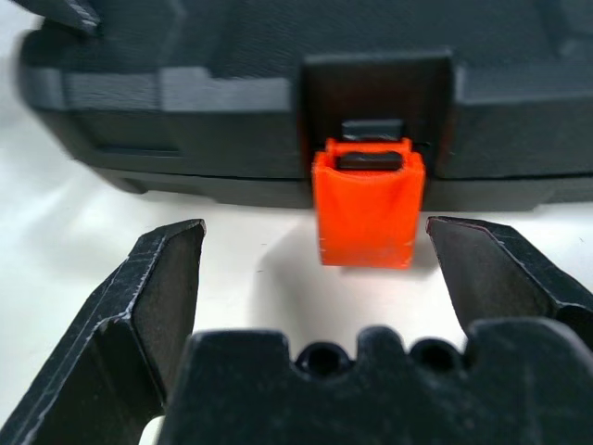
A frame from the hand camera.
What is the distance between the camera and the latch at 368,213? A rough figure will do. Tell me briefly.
From the lens, the latch at 368,213 is about 10 cm away.
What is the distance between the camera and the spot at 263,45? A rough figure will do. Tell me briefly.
From the lens, the spot at 263,45 is about 10 cm away.
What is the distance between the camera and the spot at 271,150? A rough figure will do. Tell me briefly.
From the lens, the spot at 271,150 is about 10 cm away.
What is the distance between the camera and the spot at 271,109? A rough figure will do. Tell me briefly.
From the lens, the spot at 271,109 is about 9 cm away.
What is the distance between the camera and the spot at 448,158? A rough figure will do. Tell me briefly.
From the lens, the spot at 448,158 is about 10 cm away.
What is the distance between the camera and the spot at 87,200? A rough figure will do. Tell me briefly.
From the lens, the spot at 87,200 is about 16 cm away.
